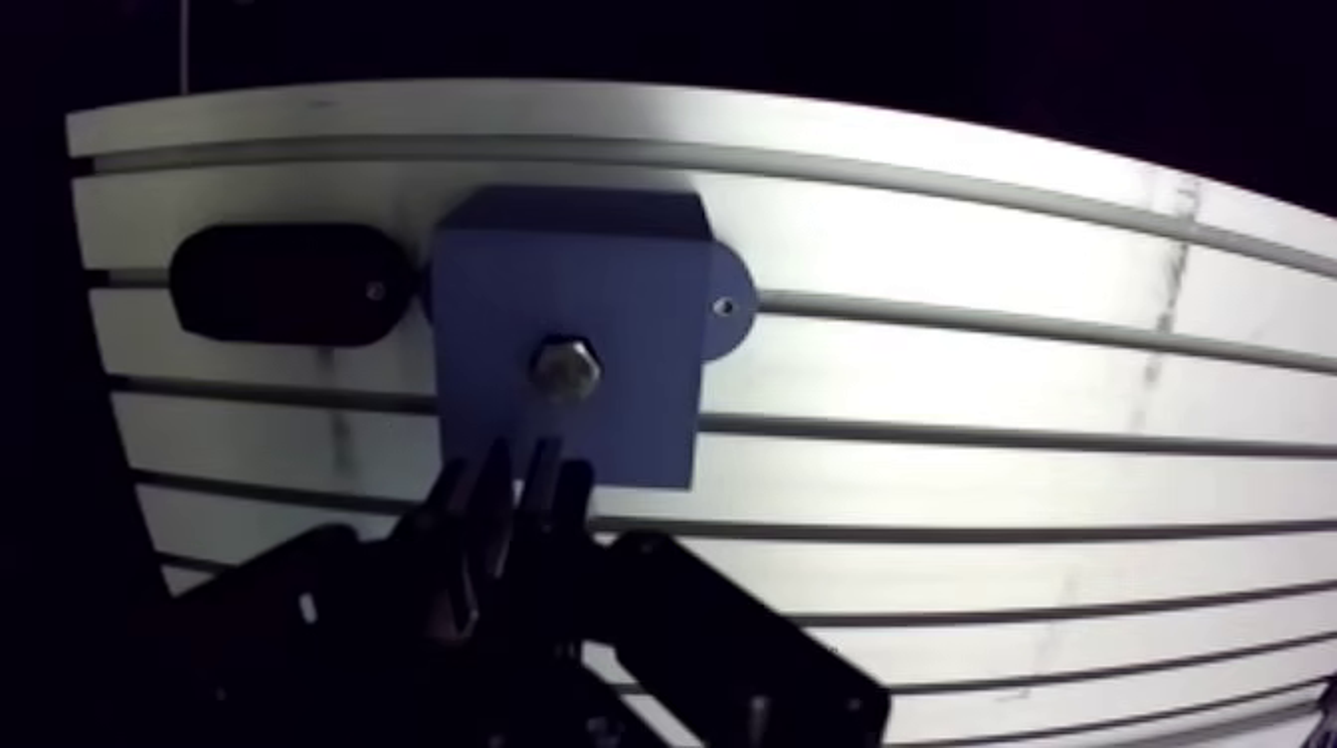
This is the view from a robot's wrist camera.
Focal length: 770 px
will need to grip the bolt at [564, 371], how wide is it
~1.9 cm

